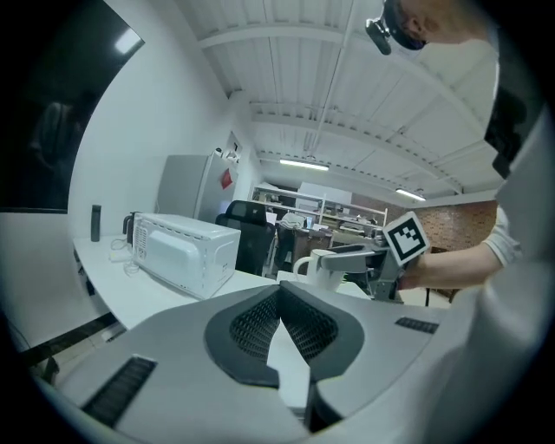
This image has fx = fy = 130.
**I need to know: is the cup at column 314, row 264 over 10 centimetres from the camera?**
yep

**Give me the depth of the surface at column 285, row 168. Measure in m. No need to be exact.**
Seen from the camera, the surface at column 285, row 168 lies at a depth of 3.98 metres.

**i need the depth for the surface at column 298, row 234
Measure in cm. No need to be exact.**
In this image, the depth of the surface at column 298, row 234 is roughly 120 centimetres.

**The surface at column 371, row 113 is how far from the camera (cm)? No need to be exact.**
The estimated depth of the surface at column 371, row 113 from the camera is 136 centimetres.

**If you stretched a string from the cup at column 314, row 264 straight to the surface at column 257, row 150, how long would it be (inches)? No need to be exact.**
The distance separating the cup at column 314, row 264 and the surface at column 257, row 150 is roughly 153 inches.

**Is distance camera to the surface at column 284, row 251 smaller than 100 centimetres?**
nope

